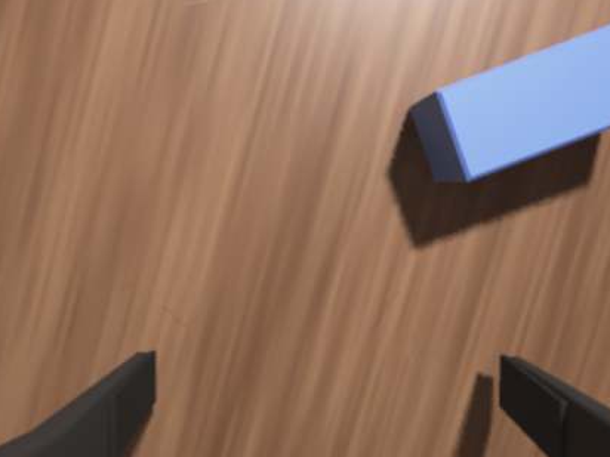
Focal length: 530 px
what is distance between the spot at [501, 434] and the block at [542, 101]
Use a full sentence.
distance from the spot at [501, 434] to the block at [542, 101] is roughly 11.1 centimeters
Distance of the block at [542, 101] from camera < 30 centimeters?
yep
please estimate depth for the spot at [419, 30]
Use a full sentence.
The spot at [419, 30] appears at a camera distance of 17.1 centimeters.
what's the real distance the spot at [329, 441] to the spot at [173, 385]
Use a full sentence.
Between the spot at [329, 441] and the spot at [173, 385], the distance is 5.6 centimeters.
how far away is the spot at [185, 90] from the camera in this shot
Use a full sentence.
From where the picture was taken, the spot at [185, 90] is about 16.9 centimeters away.
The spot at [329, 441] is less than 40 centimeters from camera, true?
yep
